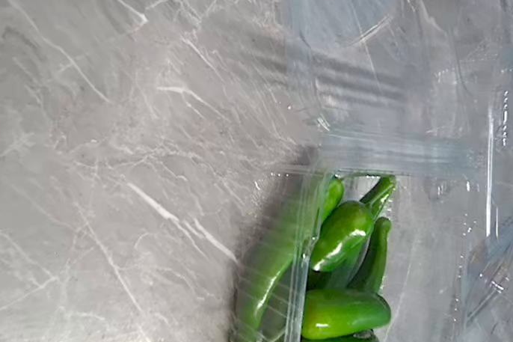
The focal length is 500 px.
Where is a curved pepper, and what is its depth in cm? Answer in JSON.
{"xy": [345, 229], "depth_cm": 26.9}
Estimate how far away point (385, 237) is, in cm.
32.8
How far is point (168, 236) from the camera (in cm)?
23.0
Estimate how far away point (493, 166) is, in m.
0.474
